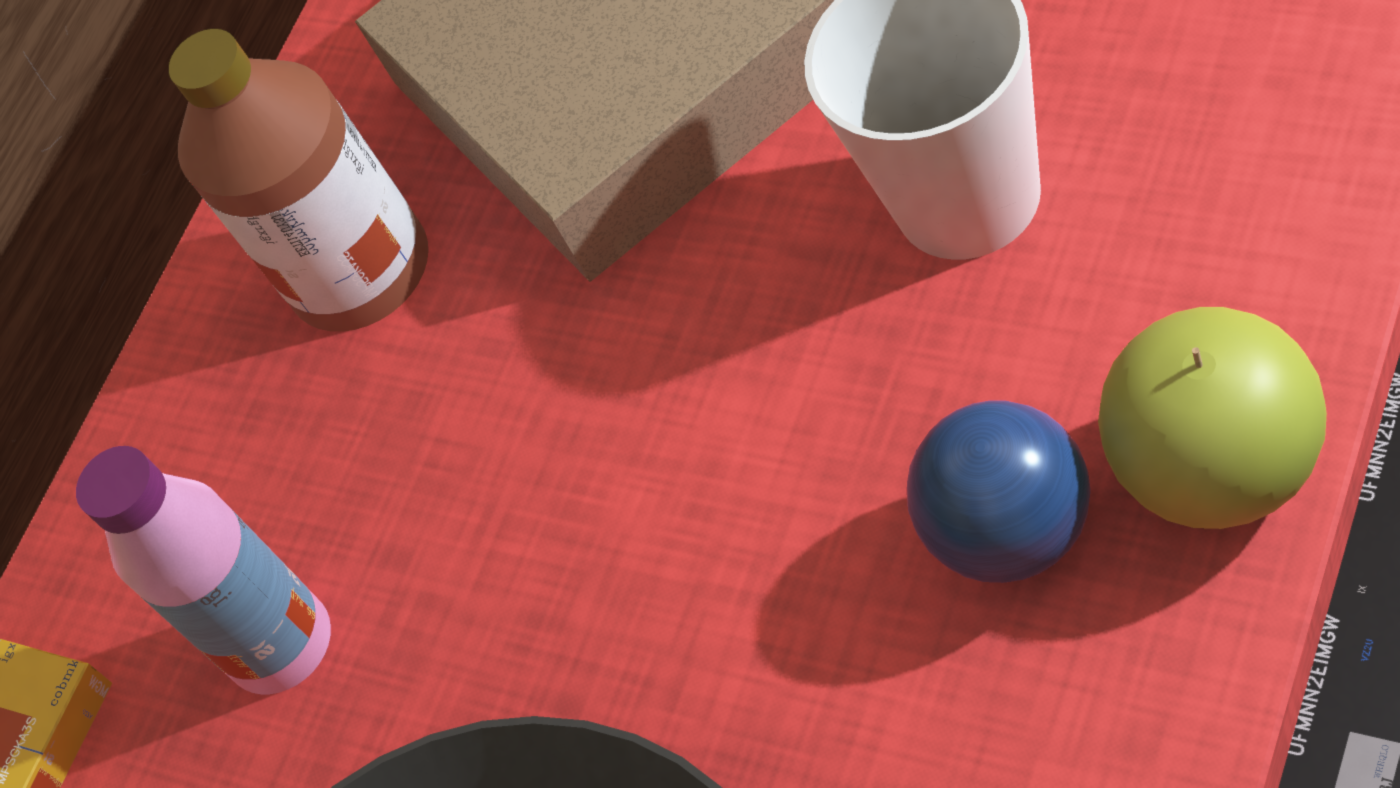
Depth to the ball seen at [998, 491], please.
Approximately 86.3 centimeters
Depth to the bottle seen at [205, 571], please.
Approximately 90.9 centimeters
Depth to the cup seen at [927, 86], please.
Approximately 99.8 centimeters
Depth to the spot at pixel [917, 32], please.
Approximately 97.6 centimeters
